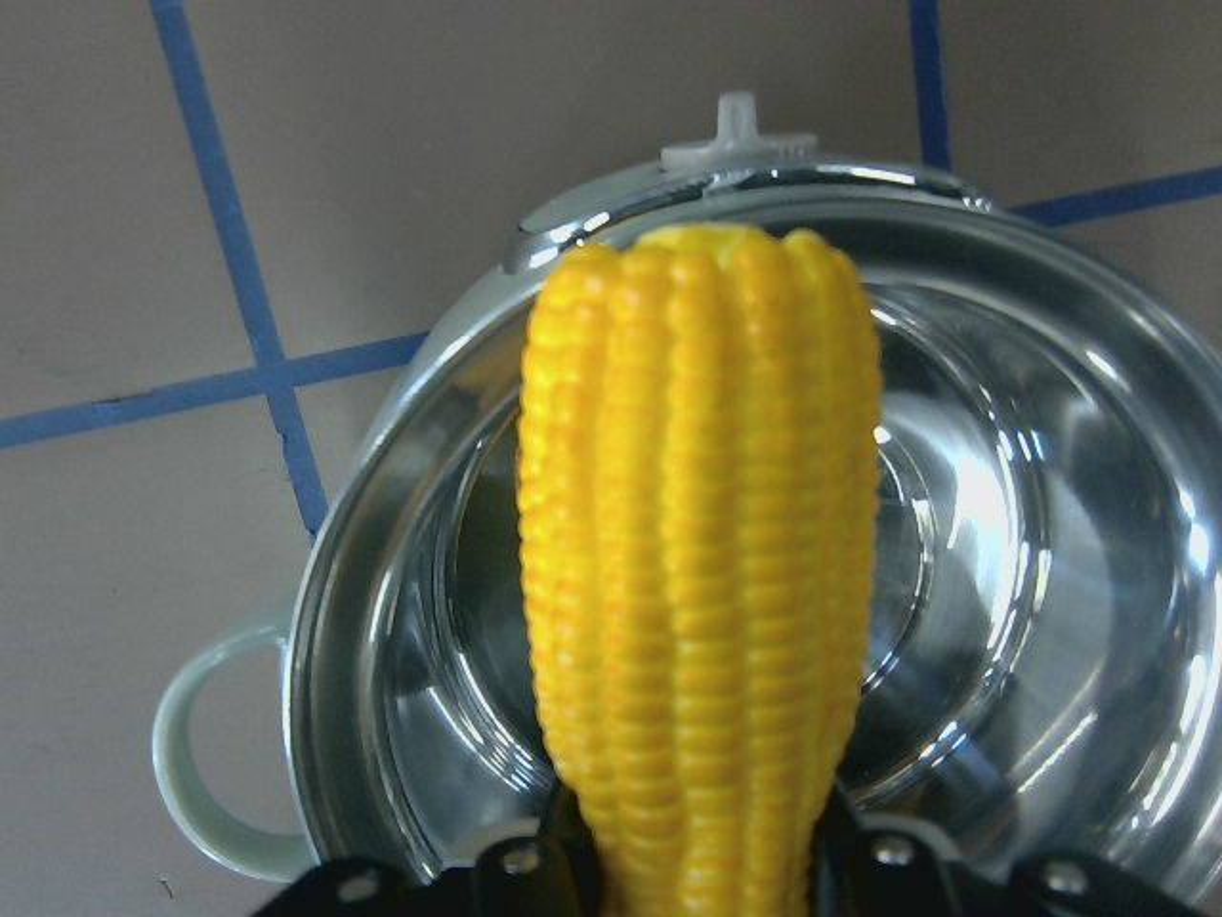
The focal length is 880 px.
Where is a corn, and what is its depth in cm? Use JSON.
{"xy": [697, 463], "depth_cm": 10.6}
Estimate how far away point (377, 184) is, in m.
0.296
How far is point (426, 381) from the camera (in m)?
0.182
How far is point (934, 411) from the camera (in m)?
0.274
